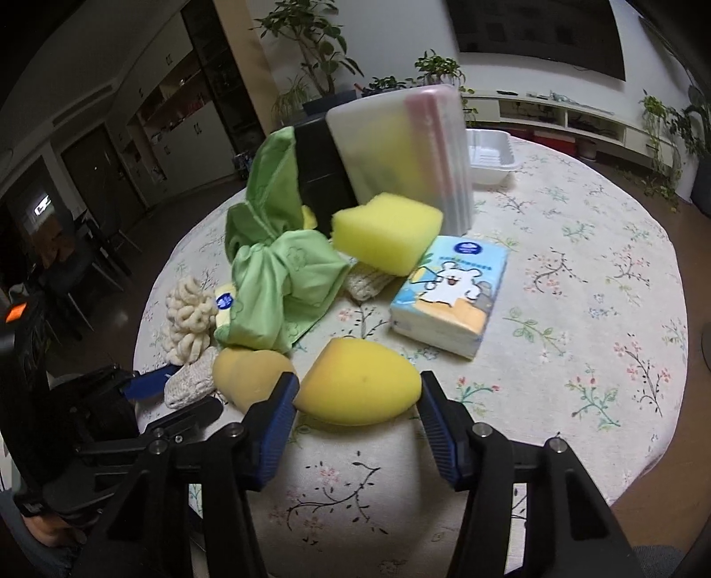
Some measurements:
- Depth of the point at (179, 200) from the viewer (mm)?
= 2965
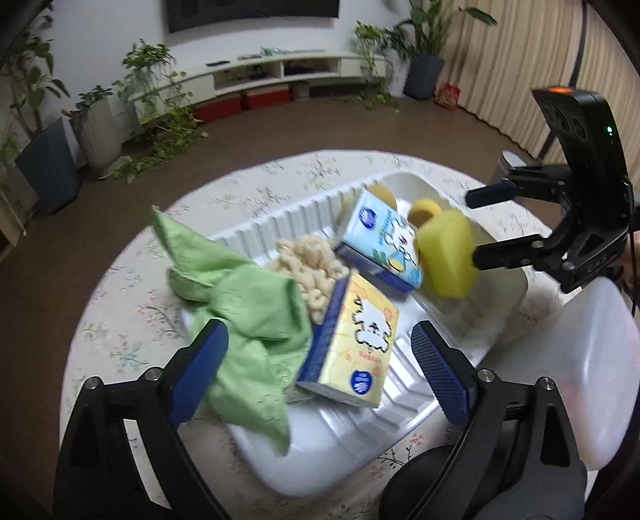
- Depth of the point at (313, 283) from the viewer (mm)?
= 176
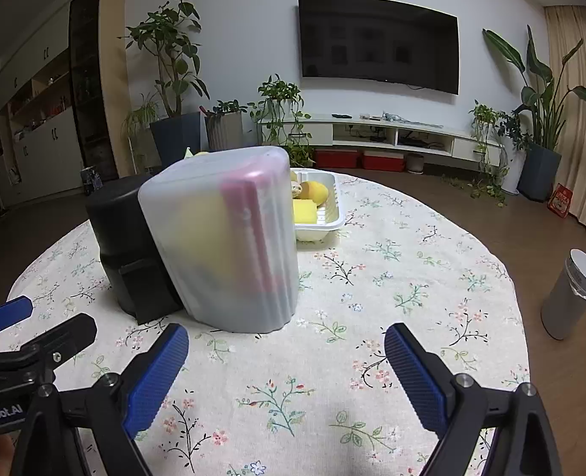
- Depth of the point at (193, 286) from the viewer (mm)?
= 184
